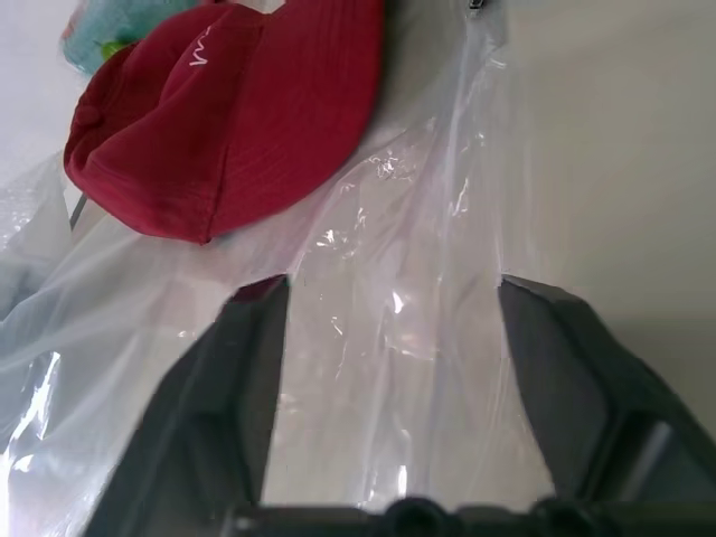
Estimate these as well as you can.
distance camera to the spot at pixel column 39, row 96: 0.538m
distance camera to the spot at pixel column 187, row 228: 0.225m
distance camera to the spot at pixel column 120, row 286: 0.287m
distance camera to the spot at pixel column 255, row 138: 0.201m
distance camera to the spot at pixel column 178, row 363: 0.069m
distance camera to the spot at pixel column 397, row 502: 0.060m
